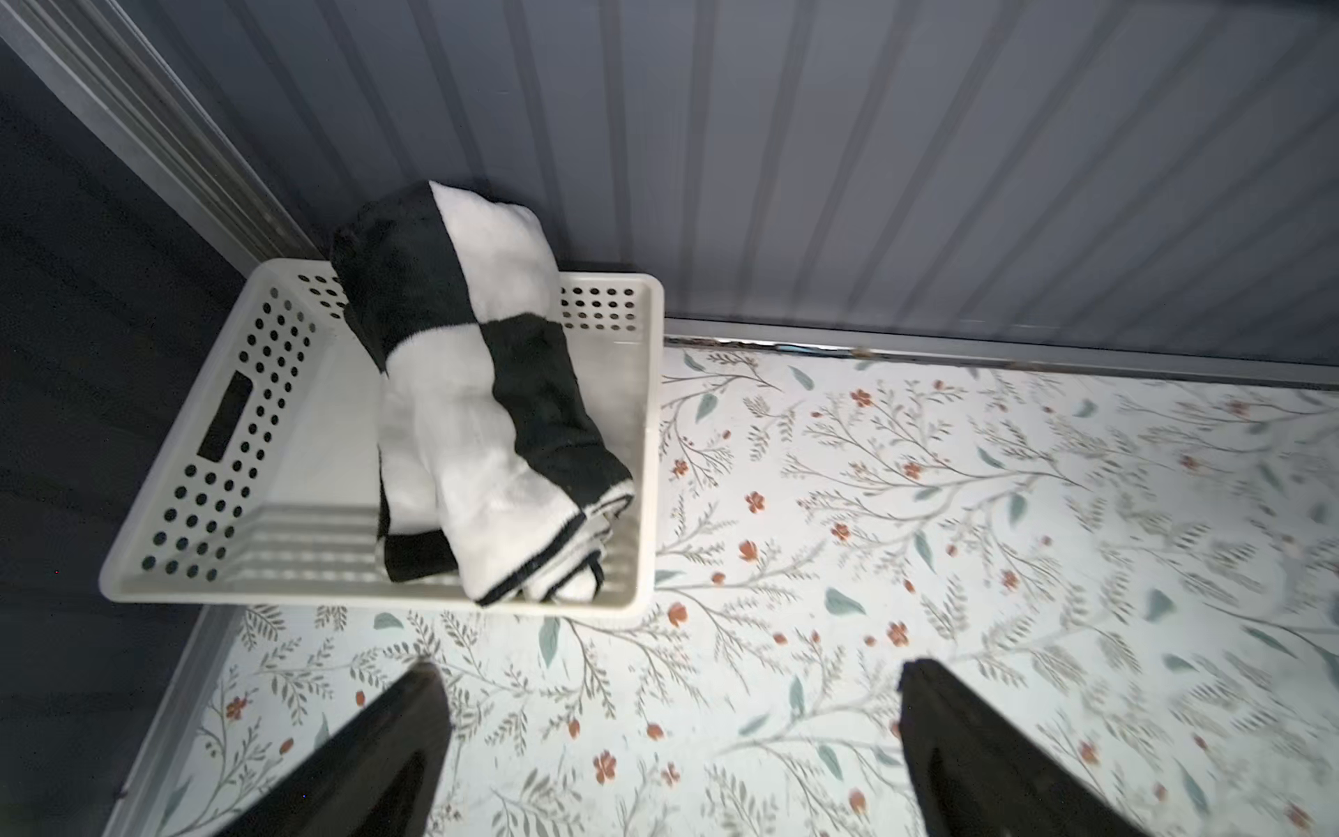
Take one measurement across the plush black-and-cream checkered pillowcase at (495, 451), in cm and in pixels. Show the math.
Physical size ≈ 24.4 cm
Edge pixels: (449, 185), (521, 595)
Size in pixels = √((521 − 449)² + (595 − 185)²) = 416 px
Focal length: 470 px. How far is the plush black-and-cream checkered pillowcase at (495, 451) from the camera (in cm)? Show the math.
Depth = focal length × physical size / size in pixels = 470 × 24.4 / 416 = 27.6 cm
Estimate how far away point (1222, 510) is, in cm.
39.9
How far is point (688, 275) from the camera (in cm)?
44.2
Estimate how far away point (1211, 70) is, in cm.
27.2
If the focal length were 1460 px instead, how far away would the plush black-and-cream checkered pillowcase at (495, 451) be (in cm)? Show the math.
Depth = focal length × physical size / size in pixels = 1460 × 24.4 / 416 = 85.6 cm
